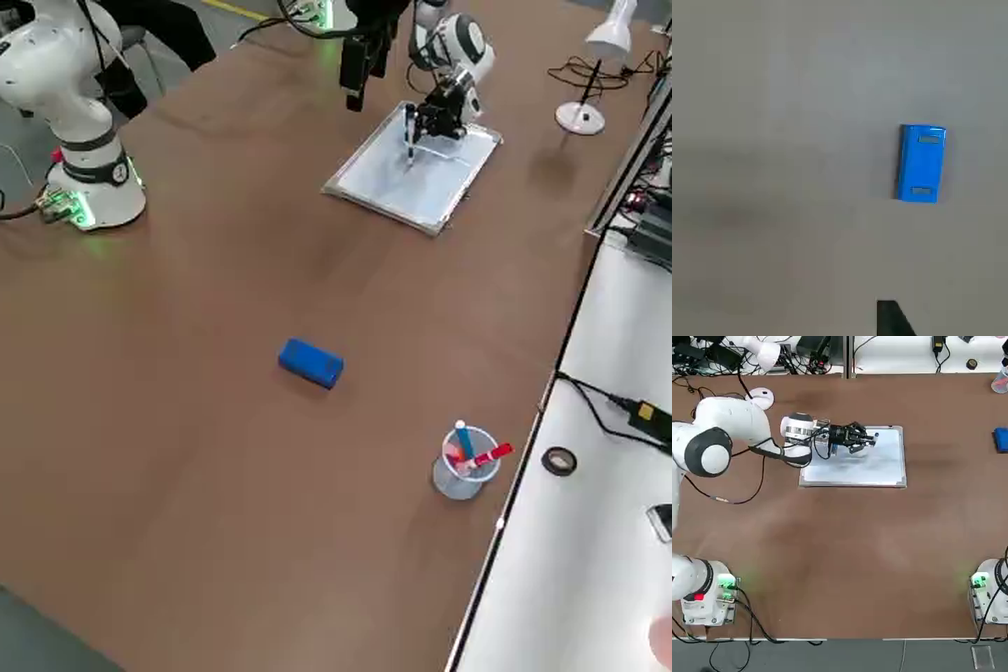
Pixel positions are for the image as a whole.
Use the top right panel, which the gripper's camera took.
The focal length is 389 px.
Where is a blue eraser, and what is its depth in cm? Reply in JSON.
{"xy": [922, 162], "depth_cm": 53.8}
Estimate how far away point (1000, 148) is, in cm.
56.4
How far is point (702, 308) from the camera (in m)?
0.614
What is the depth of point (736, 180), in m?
0.585
